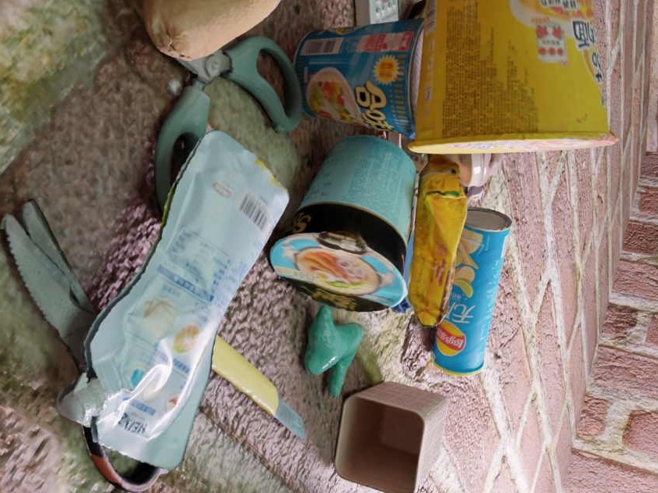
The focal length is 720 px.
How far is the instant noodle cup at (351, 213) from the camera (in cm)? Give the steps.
Opposite edges: (350, 136), (350, 311)
Physical size parallel to the image plane ≈ 14.5 cm
Apparent size = 311 - 136 = 175 px
Depth = focal length · physical size / apparent size = 720 · 14.5 / 175 = 59.7 cm
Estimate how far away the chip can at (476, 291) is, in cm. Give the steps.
Opposite edges: (487, 209), (454, 374)
Physical size parallel to the image plane ≈ 21.5 cm
Apparent size = √((487 - 454)² + (374 - 209)²) = 168 px
Depth = focal length · physical size / apparent size = 720 · 21.5 / 168 = 92.1 cm
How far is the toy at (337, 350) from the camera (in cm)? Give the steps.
Opposite edges: (358, 323), (330, 395)
Physical size parallel to the image plane ≈ 7.3 cm
Apparent size = √((358 - 330)² + (395 - 323)²) = 77 px
Depth = focal length · physical size / apparent size = 720 · 7.3 / 77 = 68.3 cm
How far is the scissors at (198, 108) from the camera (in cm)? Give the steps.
Opposite edges: (154, 167), (297, 77)
Physical size parallel to the image plane ≈ 11.6 cm
Apparent size = √((297 - 154)² + (167 - 77)²) = 169 px
Depth = focal length · physical size / apparent size = 720 · 11.6 / 169 = 49.4 cm
